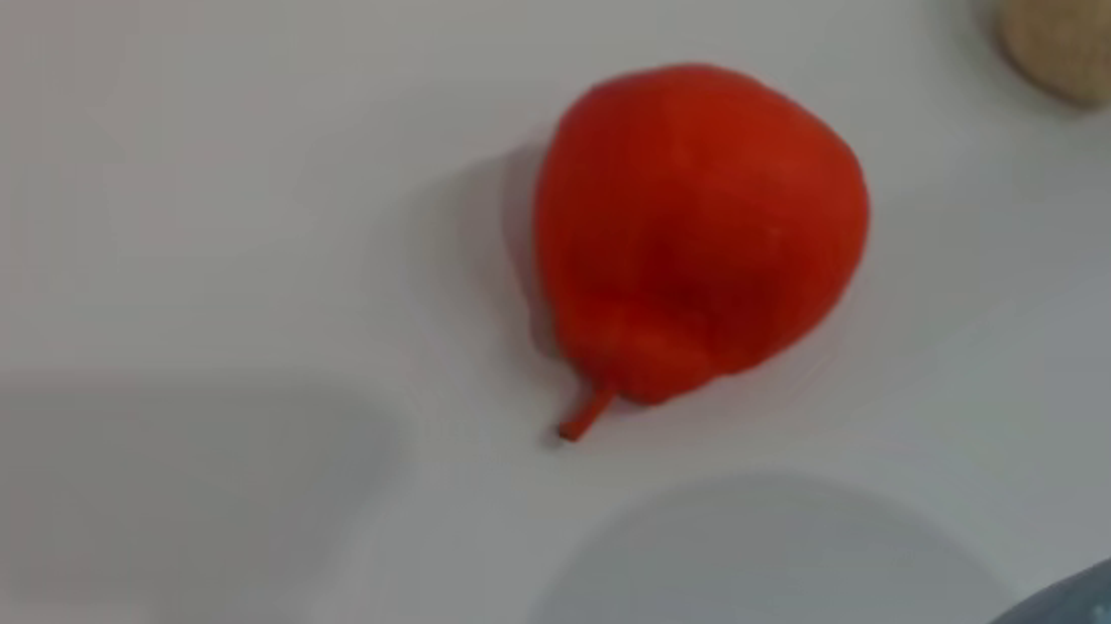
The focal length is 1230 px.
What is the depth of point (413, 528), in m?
0.299
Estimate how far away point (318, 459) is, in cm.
30.2
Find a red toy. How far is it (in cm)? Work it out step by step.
Location: (703, 206)
Edge pixels: (538, 264), (866, 221)
Span in pixels = sqrt((866 - 538)**2 + (264 - 221)**2) = 331 px
Physical span ~ 8.1 cm
Depth = focal length * physical span / span in pixels = 1230 * 8.1 / 331 = 30.1 cm
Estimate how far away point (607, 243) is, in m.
0.296
